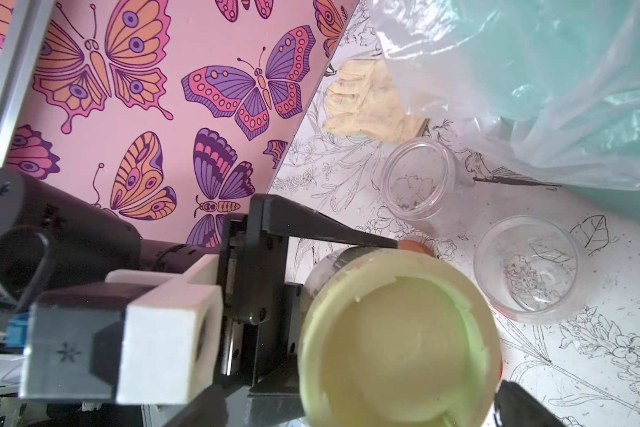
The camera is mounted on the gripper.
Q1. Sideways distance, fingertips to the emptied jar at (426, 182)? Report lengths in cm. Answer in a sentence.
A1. To be in line with the emptied jar at (426, 182), the fingertips should slide 6.4 centimetres to the right.

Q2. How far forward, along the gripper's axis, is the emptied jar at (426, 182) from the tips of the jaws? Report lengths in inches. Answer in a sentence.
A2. Counting only the direction the gripper points, the emptied jar at (426, 182) is ahead of the jaw tips by 8.3 inches.

